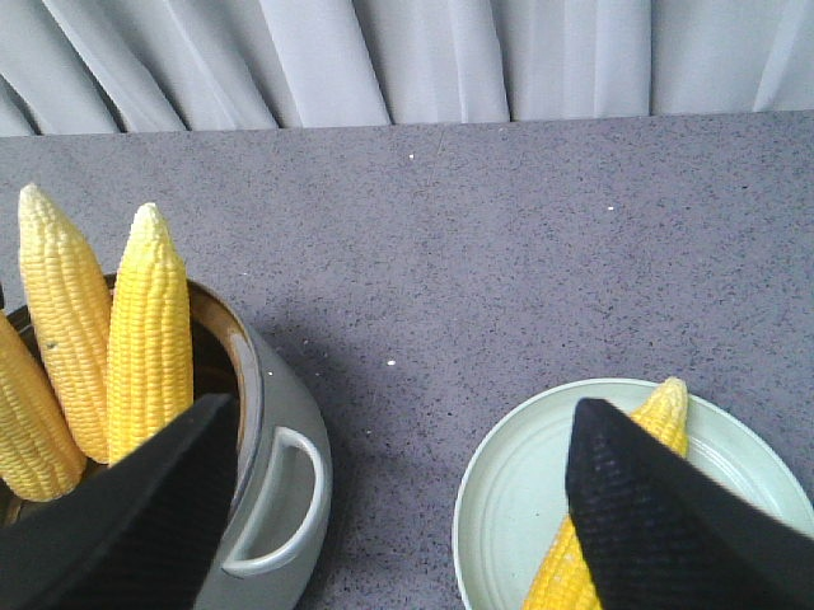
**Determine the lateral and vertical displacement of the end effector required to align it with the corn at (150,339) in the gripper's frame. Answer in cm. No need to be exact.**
left: 14 cm and down: 8 cm

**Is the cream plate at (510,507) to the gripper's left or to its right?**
right

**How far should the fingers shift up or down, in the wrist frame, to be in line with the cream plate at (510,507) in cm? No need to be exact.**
down: 20 cm

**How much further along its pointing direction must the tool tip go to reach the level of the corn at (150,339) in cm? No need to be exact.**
around 22 cm

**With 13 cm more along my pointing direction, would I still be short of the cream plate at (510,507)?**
yes

